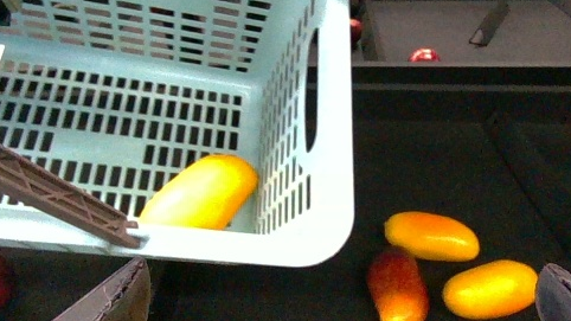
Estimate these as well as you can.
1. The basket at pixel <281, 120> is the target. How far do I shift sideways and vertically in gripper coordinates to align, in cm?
It's 3 centimeters left and 10 centimeters down.
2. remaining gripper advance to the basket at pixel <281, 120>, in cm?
32 centimeters.
